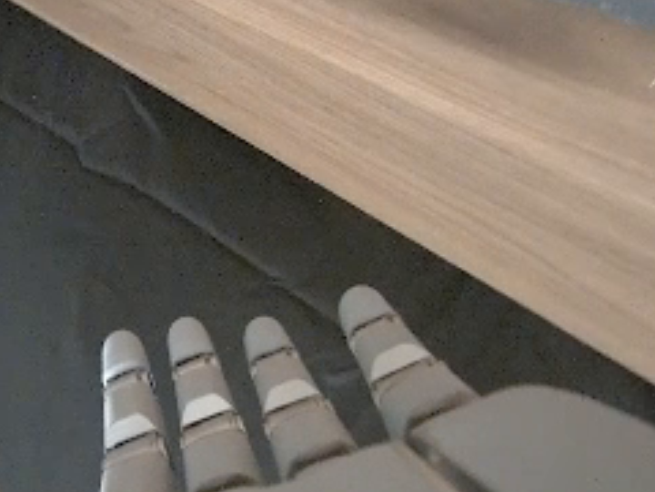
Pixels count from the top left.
Distance from camera to the spot at pixel (246, 99): does it exceed 30 centimetres?
a: No b: Yes
b

How far is the spot at pixel (189, 159) from where the picture was taken?
a: 32.9 centimetres b: 60.9 centimetres c: 112.6 centimetres d: 17.8 centimetres
b

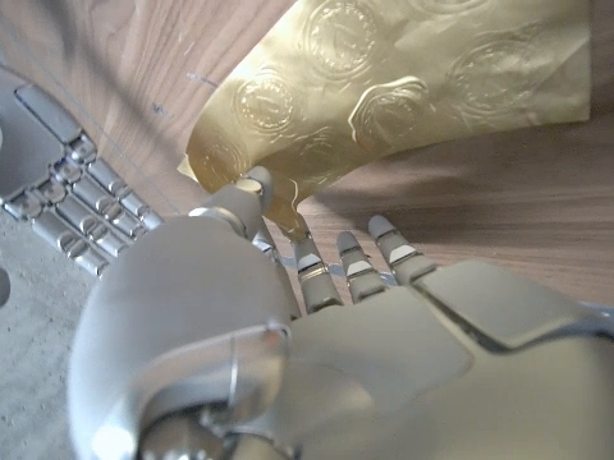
Distance from camera to the spot at pixel (486, 417): does it exceed 6.8 centimetres?
a: No b: Yes
a

How far is the spot at pixel (128, 28) from where the picture was taken?
a: 11.1 centimetres b: 86.7 centimetres c: 22.0 centimetres d: 43.7 centimetres
c

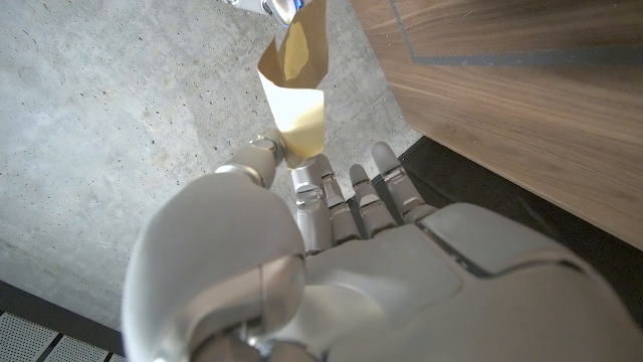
Distance from camera to the spot at pixel (102, 253): does it exceed 160 centimetres?
a: No b: Yes
a

How far is the spot at pixel (108, 218) from where the picture was taken?
a: 38.0 centimetres b: 175.2 centimetres c: 81.6 centimetres d: 375.9 centimetres
c

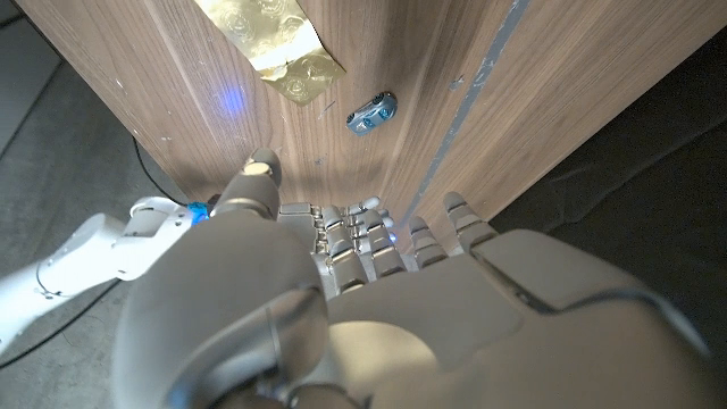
Distance from camera to the spot at pixel (511, 91): does it exceed 54 centimetres?
a: Yes b: No
b

How far is the spot at pixel (587, 235) from where the picture was taken?
a: 96.6 centimetres b: 46.9 centimetres
b

